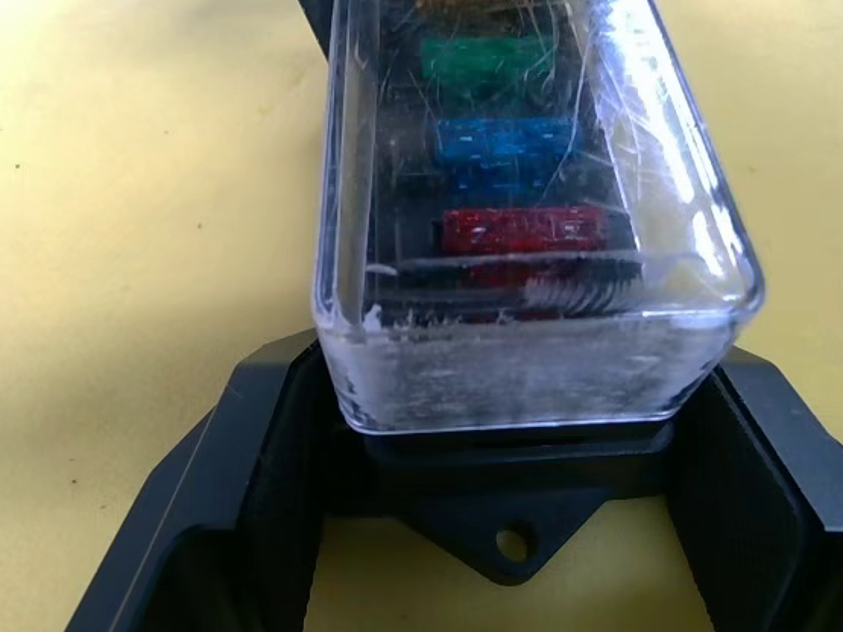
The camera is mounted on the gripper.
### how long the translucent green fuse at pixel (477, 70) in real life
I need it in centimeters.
1.7 centimeters

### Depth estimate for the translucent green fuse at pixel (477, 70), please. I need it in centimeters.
7.9 centimeters

